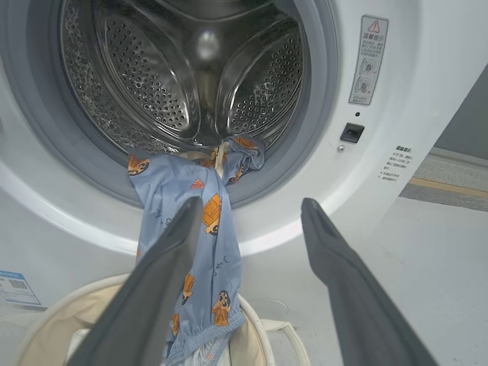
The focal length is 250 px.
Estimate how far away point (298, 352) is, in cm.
39.3
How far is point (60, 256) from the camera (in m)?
0.353
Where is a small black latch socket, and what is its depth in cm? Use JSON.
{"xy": [352, 132], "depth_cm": 29.7}
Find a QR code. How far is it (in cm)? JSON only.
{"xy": [18, 283], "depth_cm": 38.5}
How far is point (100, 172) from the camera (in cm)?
31.2
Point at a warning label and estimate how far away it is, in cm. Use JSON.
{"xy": [374, 24], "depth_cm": 23.1}
